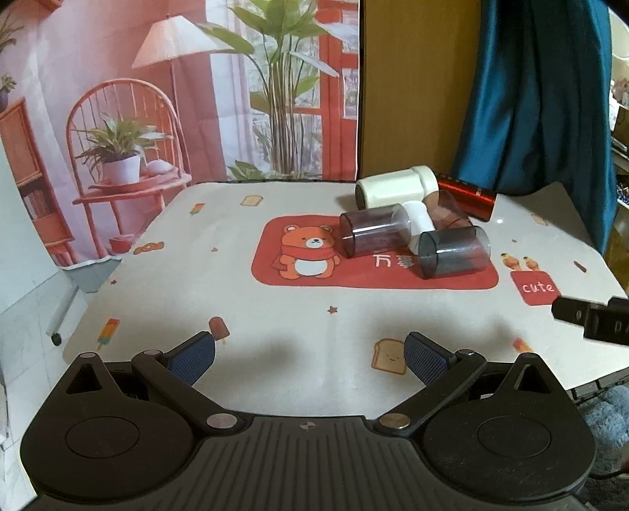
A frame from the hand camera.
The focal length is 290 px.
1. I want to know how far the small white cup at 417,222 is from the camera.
16.0 in
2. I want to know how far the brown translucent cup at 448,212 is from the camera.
16.8 in
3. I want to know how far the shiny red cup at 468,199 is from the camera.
19.1 in
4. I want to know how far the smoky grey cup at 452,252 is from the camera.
13.9 in
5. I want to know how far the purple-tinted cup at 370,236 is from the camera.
15.6 in
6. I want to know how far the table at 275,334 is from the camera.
12.8 in
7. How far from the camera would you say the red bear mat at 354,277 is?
15.5 in
